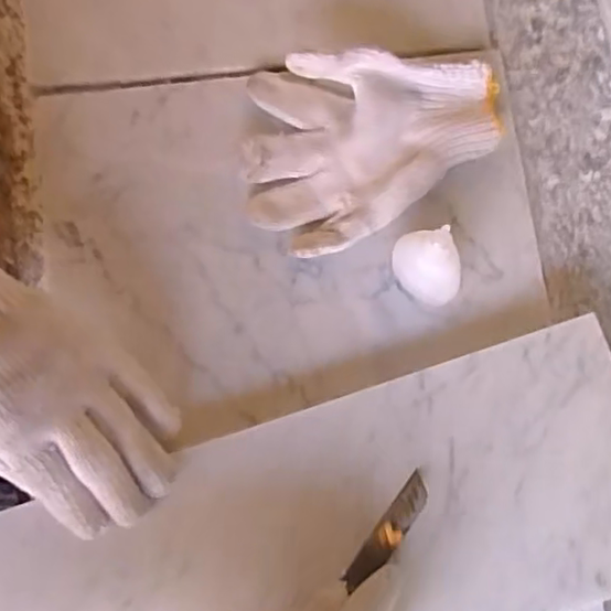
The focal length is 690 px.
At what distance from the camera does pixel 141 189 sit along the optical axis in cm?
44.3

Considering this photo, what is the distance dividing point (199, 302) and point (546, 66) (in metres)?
0.28

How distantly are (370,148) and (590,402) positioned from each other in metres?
0.20

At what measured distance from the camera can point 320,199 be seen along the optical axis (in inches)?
16.86

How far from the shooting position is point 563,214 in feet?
1.45

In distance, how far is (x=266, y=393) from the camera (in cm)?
41.3

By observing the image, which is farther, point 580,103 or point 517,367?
point 580,103

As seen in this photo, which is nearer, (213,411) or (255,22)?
(213,411)

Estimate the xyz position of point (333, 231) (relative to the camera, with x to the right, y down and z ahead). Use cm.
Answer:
(1.8, -4.4, 42.0)

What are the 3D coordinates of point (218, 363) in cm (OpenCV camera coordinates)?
(-5.1, 3.6, 42.0)

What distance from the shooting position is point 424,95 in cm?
43.6

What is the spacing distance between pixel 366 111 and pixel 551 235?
14.2cm

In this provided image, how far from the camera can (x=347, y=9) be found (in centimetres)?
47.0

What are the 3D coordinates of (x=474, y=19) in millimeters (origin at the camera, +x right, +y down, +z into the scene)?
(117, -194, 473)

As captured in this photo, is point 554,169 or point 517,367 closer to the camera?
point 517,367

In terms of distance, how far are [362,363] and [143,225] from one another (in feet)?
0.52

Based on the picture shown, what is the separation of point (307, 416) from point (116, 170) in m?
0.20

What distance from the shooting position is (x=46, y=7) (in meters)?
0.48

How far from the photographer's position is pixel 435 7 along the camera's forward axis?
0.47 m

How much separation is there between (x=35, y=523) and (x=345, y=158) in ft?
0.90

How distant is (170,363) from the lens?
16.48 inches
